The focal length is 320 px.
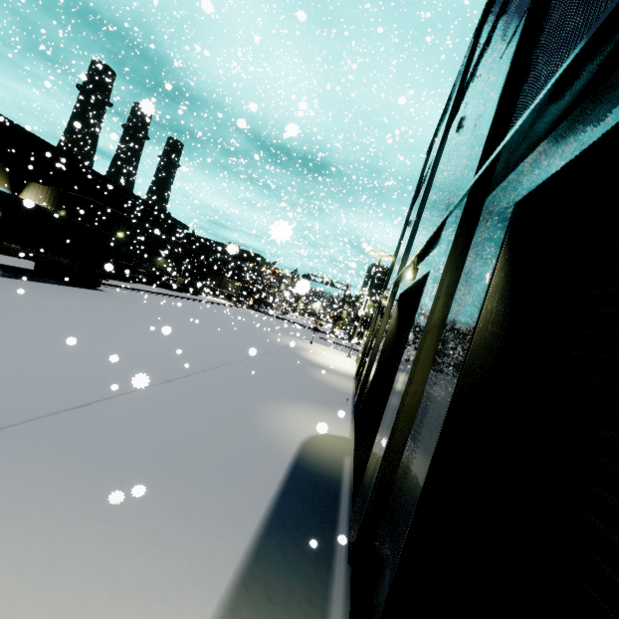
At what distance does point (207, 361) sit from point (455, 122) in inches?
489

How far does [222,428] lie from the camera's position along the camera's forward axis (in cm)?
659

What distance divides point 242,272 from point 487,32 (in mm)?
58494

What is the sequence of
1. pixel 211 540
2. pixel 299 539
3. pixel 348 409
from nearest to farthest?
pixel 211 540, pixel 299 539, pixel 348 409

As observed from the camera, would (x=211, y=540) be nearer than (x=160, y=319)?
Yes

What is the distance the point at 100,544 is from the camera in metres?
3.15

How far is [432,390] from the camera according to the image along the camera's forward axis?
3.53 metres

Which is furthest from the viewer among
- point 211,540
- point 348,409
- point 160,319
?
point 160,319

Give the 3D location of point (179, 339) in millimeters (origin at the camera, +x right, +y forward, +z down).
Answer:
(-6052, 14924, 1436)

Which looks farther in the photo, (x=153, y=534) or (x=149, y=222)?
(x=149, y=222)

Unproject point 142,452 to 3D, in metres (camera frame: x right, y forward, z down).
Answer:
(-2.56, 4.89, 2.20)

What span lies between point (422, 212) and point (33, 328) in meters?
13.5

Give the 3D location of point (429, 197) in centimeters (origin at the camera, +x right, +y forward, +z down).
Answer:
(428, 1134, -397)

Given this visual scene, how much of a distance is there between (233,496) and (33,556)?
7.34ft

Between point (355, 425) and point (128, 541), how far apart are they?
7.68 meters

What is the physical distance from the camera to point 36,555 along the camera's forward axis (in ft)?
9.39

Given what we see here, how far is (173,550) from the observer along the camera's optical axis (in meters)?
3.34

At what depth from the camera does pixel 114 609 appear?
2.62 metres

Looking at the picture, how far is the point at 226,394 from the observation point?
869 cm

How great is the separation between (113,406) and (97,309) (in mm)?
11811

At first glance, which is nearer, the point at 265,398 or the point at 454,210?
the point at 454,210

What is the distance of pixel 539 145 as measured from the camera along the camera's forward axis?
9.02 feet

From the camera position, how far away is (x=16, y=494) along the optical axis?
135 inches
